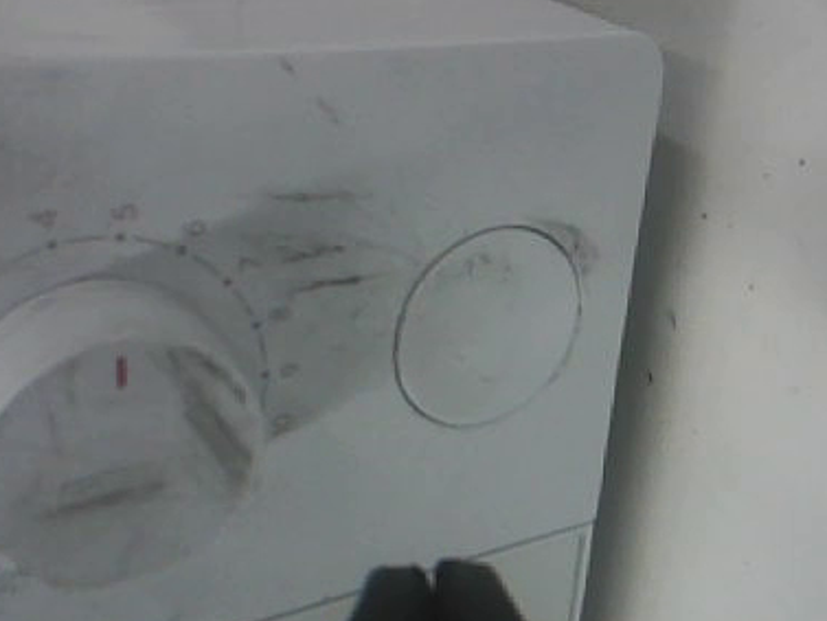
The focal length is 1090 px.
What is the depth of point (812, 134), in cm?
17.3
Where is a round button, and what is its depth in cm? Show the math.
Location: (485, 328)
Edges: (411, 402), (563, 250)
Size in the image = sqrt((563 - 411)^2 + (402 - 250)^2) = 215 px
Physical size: about 3.5 cm
Distance = focal length * physical size / size in the image = 1090 * 3.5 / 215 = 17.7 cm
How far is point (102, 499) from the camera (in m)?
0.138
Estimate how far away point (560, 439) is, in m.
0.198
